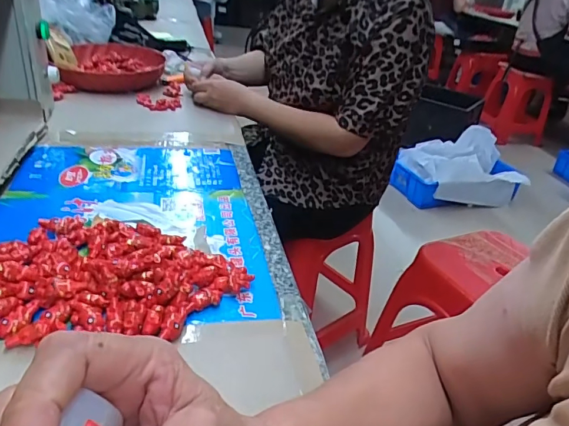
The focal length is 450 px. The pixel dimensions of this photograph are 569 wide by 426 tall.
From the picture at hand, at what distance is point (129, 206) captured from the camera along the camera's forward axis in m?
0.557

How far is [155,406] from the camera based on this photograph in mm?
179

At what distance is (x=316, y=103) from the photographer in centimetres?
88.8

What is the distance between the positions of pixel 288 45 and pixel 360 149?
0.290 m

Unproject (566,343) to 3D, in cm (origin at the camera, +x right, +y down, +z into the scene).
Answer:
(15.0, 6.9, 24.1)

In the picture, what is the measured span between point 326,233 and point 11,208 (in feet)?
2.176

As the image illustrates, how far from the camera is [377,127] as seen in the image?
86.2 cm

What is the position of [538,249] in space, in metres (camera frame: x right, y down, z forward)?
(0.154, 0.022, 0.276)

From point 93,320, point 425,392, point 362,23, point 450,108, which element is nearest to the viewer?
point 425,392

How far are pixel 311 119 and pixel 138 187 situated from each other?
0.397 metres

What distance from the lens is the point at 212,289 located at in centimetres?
43.2

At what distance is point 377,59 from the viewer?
831mm

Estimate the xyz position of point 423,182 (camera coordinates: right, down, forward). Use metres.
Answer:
(0.652, -0.142, 2.127)

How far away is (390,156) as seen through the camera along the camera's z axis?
1.018m

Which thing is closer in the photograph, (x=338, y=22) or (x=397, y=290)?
(x=338, y=22)

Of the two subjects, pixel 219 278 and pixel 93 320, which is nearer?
pixel 93 320

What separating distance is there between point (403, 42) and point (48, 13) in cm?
77.1

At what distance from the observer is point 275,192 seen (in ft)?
3.212

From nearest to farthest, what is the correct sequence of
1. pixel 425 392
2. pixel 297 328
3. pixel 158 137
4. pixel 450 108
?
1. pixel 425 392
2. pixel 297 328
3. pixel 158 137
4. pixel 450 108

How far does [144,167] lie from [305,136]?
34.0 centimetres

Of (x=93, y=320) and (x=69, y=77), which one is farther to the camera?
(x=69, y=77)

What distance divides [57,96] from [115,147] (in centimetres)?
25.4

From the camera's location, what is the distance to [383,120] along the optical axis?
85.8 centimetres
